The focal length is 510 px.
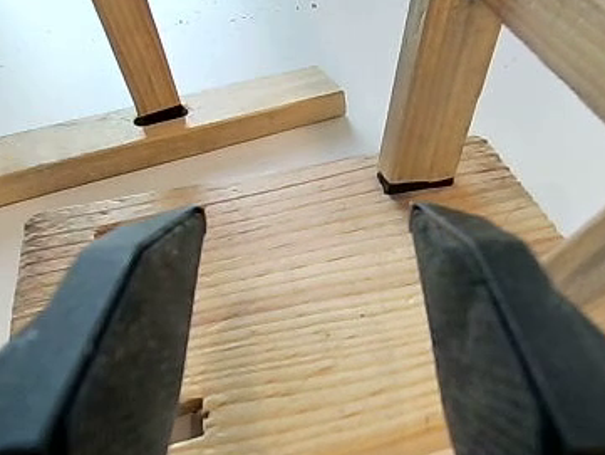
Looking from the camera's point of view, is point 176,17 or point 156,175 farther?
point 176,17

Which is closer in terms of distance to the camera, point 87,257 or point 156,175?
point 87,257

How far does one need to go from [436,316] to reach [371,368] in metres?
0.099

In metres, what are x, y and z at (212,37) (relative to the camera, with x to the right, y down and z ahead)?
(-0.067, -0.140, 0.369)

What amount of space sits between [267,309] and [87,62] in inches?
9.85

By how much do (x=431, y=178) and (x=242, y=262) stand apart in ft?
0.315

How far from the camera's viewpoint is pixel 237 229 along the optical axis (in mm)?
229

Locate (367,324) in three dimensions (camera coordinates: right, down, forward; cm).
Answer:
(2.5, 3.7, 19.5)

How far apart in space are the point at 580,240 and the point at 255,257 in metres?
0.127

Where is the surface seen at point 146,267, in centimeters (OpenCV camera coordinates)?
(-2.3, 0.6, 7.8)

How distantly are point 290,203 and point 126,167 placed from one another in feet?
0.343

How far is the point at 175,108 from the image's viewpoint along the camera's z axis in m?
0.284

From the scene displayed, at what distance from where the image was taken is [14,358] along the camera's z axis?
0.063 metres

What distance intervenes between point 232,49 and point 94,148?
13.4cm

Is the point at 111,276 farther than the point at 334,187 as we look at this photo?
No

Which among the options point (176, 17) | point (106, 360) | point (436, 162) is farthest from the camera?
point (176, 17)

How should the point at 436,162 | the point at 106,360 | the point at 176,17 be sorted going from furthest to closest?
1. the point at 176,17
2. the point at 436,162
3. the point at 106,360

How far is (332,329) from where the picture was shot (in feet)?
0.638

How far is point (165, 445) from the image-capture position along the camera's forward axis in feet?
0.279

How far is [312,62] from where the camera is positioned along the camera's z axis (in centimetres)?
34.6

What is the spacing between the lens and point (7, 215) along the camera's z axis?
0.889 feet

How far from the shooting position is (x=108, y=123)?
287mm

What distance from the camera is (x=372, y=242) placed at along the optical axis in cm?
22.1
